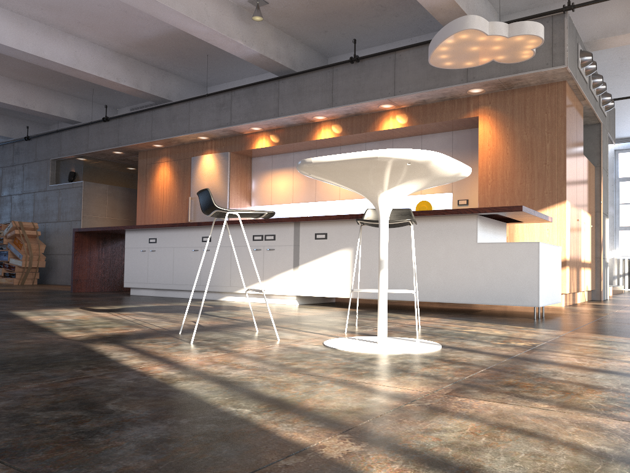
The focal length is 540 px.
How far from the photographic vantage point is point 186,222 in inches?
399

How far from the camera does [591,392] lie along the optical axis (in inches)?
70.9

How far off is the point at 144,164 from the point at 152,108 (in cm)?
138

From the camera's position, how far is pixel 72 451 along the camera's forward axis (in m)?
1.15

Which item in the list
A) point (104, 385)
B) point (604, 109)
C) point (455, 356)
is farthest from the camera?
point (604, 109)

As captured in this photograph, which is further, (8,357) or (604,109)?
(604,109)

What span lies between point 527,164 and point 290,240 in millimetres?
3106

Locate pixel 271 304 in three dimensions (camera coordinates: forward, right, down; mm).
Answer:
(6063, -747, 624)

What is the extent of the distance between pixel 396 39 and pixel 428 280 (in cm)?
482

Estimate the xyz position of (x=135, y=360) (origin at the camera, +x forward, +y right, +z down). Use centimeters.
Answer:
(228, -85, 47)

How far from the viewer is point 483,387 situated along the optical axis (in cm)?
186

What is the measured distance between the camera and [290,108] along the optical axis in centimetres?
825

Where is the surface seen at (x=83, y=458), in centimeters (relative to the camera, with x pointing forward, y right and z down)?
(111, -52, 43)

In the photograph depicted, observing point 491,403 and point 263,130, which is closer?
point 491,403

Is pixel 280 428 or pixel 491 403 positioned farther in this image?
pixel 491 403

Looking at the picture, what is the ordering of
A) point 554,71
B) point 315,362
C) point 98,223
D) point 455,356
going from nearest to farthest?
point 315,362, point 455,356, point 554,71, point 98,223

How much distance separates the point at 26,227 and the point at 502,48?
10129 millimetres

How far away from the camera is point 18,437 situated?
1.24 meters

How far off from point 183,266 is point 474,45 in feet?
14.3

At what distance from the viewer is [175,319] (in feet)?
13.6

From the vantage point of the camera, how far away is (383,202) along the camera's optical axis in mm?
2867

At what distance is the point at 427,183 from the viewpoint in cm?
284

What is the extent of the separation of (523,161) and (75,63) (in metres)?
6.86
